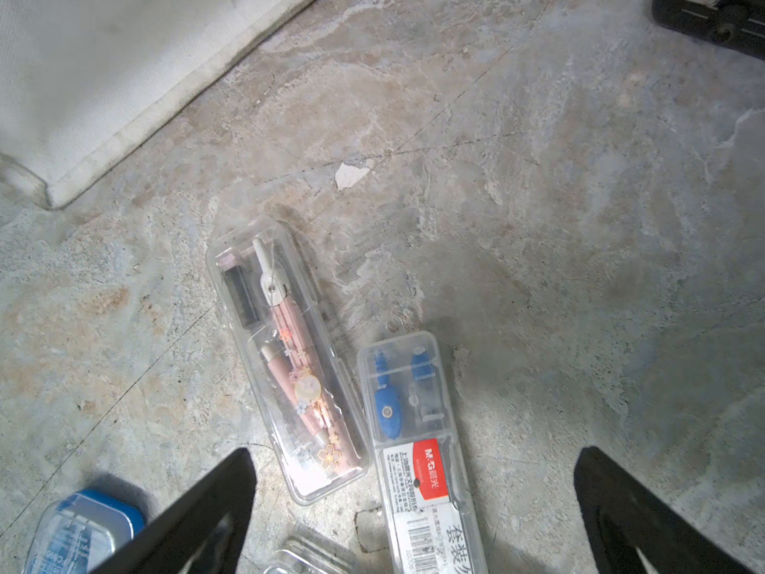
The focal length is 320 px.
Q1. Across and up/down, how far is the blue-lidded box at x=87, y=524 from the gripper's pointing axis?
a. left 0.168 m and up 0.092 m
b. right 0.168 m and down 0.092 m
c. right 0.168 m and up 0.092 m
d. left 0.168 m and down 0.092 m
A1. d.

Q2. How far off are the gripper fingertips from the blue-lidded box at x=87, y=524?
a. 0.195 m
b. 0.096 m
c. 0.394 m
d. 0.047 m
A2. a.

